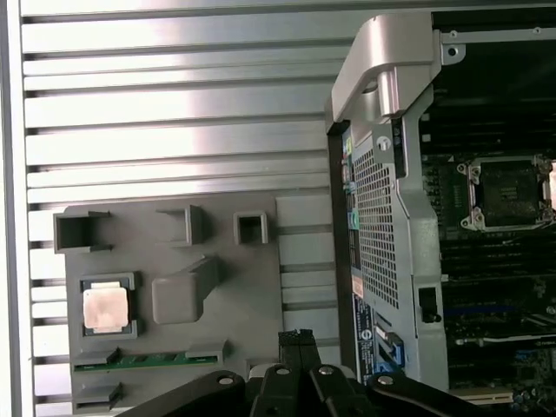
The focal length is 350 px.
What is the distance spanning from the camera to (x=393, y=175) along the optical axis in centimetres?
21.3

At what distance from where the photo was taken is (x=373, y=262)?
268 millimetres

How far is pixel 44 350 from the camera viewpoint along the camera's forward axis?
353mm

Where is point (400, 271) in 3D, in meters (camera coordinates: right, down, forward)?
(0.076, 0.036, 0.211)

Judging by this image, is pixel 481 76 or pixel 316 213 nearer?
pixel 481 76

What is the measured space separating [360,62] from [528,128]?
0.244 metres

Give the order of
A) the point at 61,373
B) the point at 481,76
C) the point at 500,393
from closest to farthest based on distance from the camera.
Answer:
the point at 481,76 < the point at 500,393 < the point at 61,373

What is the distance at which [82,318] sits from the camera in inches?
13.67

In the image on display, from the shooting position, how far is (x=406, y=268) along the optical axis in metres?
0.202

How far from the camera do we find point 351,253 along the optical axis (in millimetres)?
337

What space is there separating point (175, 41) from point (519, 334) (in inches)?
16.67

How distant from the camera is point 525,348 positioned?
278 millimetres

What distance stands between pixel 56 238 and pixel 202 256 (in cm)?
13.4

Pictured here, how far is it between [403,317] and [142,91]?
0.330 metres

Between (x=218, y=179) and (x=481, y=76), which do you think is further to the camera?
(x=218, y=179)

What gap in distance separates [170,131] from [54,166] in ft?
0.424

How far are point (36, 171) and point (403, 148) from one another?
1.200 ft

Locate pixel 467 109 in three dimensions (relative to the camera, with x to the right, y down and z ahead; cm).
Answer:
(19.5, -10.4, 34.7)

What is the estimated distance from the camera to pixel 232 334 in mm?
352

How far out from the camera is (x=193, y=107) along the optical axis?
364 mm

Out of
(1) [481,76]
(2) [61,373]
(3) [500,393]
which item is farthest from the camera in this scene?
(2) [61,373]

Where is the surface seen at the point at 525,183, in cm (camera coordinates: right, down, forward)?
(25.1, -2.9, 34.4)
